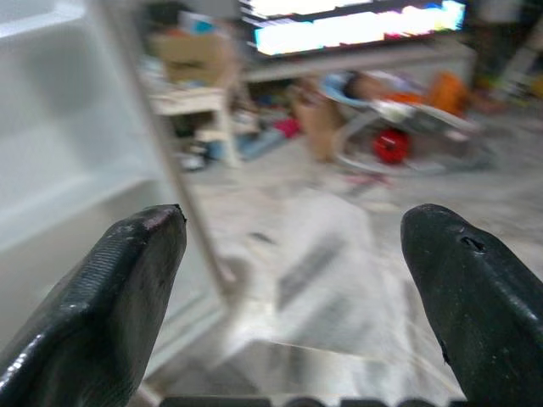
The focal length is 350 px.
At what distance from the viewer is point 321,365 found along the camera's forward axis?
84.5cm

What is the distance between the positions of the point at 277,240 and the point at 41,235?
82.8cm

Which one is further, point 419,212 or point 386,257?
point 386,257

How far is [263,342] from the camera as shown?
910mm

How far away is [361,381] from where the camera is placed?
0.80m

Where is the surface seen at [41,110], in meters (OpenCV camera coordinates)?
(-0.280, -0.112, 0.416)

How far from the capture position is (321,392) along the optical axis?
0.80 m

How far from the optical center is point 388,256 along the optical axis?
3.512 feet

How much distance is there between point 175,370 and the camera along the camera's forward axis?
890mm

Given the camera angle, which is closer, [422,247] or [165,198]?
[422,247]

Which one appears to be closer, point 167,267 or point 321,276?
point 167,267

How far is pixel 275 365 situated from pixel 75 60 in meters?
0.77

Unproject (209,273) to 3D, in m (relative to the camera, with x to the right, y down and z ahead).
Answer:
(-0.119, 0.131, 0.646)

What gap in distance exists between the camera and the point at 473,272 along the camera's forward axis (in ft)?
0.23

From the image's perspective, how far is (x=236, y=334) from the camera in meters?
0.94

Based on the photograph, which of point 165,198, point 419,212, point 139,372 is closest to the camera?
point 139,372

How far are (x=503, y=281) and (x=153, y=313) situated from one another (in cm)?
7.2

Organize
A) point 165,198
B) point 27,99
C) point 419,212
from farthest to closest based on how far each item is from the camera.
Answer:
point 165,198
point 27,99
point 419,212

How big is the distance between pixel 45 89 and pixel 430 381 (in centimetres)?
90.6

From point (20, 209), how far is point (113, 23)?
10.31 inches

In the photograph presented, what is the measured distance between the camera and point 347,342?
0.88 m

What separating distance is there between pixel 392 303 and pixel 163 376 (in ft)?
2.08

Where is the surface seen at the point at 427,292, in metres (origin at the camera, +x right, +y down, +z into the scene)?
(0.039, 0.023, 0.088)
